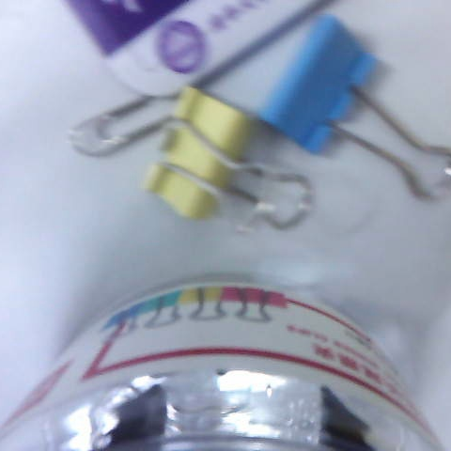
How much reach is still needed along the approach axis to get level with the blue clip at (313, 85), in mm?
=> about 35 mm
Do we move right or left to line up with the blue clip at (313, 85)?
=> right
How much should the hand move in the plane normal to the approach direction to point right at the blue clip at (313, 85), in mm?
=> right by 14 mm; up by 58 mm
